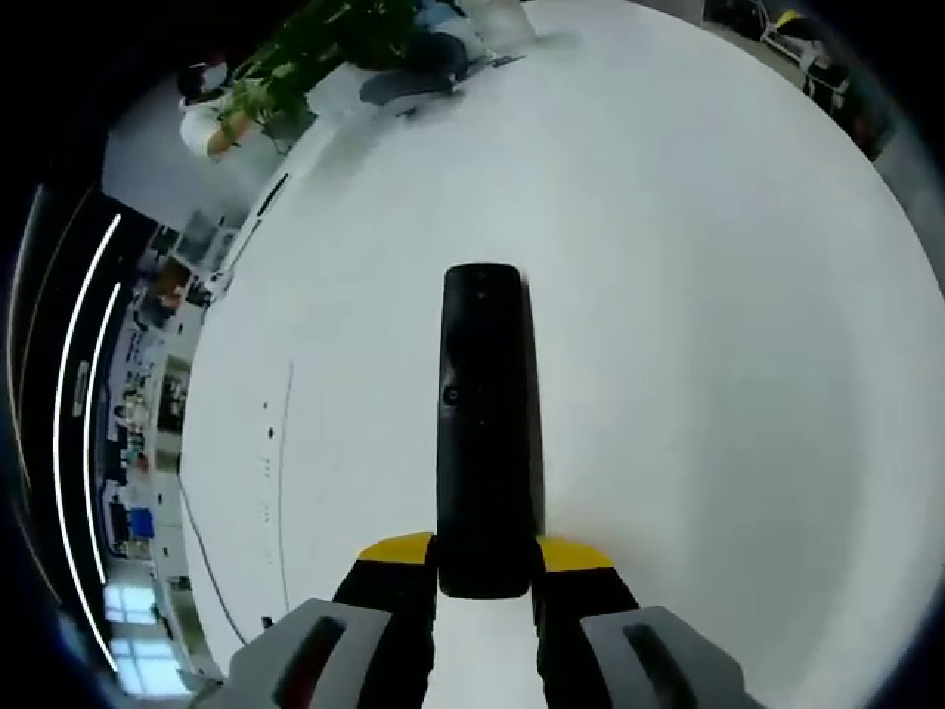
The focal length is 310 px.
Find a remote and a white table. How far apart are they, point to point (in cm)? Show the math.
Remote: at (483, 421), depth ≈ 12.3 cm
White table: at (709, 296), depth ≈ 11.6 cm
Gap across the image ≈ 11.9 cm
Depth gap = 12.3 - 11.6 = 0.7 cm
Distance = sqrt(gap across the image^2 + depth gap^2) = sqrt(11.9^2 + 0.7^2) = 11.9 cm
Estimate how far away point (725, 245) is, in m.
0.115
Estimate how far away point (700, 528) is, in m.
0.097
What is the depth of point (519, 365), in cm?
13.0
